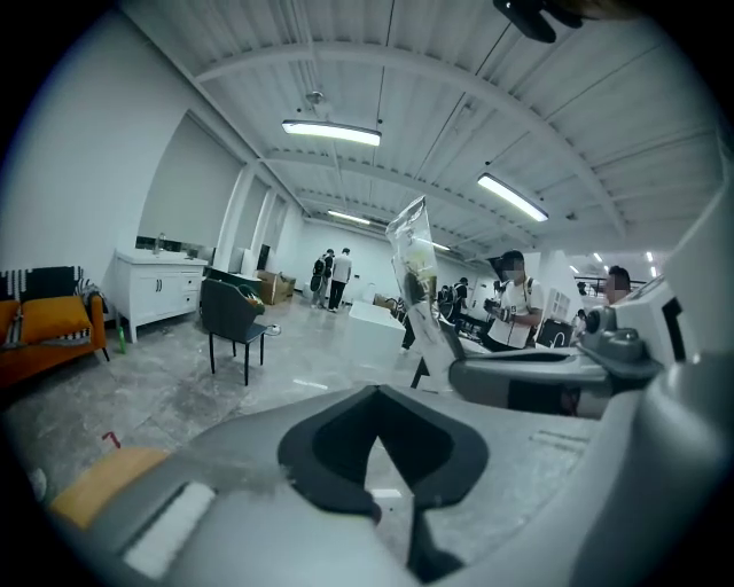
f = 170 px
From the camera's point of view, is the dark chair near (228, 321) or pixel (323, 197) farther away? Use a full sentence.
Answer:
From the camera's viewpoint, the farther of pixel (323, 197) and the dark chair near (228, 321) is pixel (323, 197).
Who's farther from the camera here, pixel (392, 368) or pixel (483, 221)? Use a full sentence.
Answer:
Seen from the camera, of pixel (392, 368) and pixel (483, 221) the further one is pixel (483, 221).
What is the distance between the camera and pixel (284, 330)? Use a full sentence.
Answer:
The camera is separated from pixel (284, 330) by 2.36 meters.
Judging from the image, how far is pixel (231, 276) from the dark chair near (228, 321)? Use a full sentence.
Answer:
Going straight from pixel (231, 276) to the dark chair near (228, 321) covers 1.57 meters.
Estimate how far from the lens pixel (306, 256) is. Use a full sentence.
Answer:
The camera is separated from pixel (306, 256) by 4.60 meters.
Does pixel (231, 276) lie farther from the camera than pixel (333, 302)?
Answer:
No
